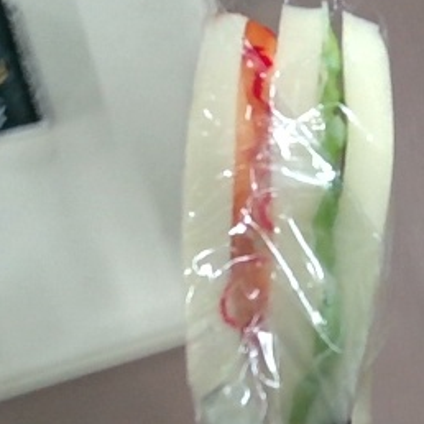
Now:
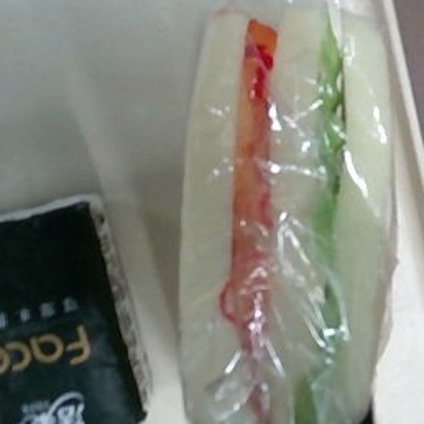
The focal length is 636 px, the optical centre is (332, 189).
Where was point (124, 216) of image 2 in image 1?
[30, 15]
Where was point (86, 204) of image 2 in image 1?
out of view
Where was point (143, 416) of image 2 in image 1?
[39, 120]
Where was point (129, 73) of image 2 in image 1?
out of view
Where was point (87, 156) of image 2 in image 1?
out of view
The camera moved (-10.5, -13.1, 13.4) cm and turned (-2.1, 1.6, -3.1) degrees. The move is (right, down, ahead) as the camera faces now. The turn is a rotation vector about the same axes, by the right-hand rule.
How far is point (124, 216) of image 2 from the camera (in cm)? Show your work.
In image 1: (30, 15)
Lens distortion: small
Corrected for the turn = (30, 15) rotated by (2.1, -1.6, 3.1) degrees = (15, -30)
Shift in y = -30 - 216 = -246 px
Pixels from centre = -30 - 189 = -219 px
Depth = (focal length * move down - pixels from centre * move ahead) / shift = (636 * (-13.1) - (-219) * 13.4) / (-246) = (-8331.6 - (-2934.6)) / (-246) = -5397 / (-246) = 21.9 cm
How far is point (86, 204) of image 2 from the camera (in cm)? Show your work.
In image 1: out of view, so can't triangulate
Estimated depth: about 19.2 cm
